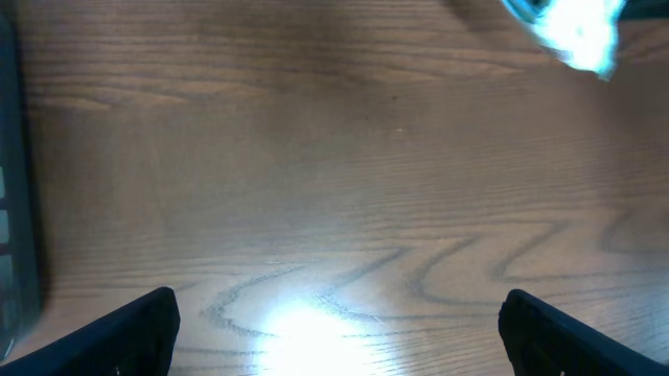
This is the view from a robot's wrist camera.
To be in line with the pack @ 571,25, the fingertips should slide 14 cm right.
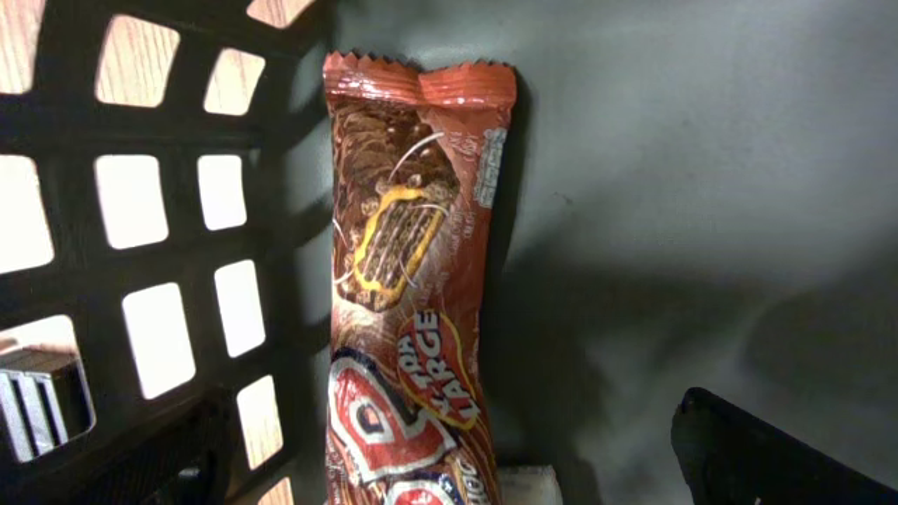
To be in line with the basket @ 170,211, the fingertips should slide 7 cm left.
